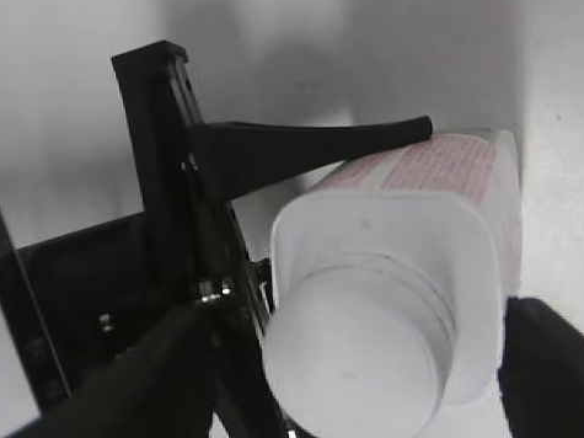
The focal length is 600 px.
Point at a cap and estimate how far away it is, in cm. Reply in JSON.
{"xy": [357, 370], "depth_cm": 11.4}
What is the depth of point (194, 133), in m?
0.17
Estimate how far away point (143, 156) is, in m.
0.17
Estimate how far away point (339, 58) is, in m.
0.22
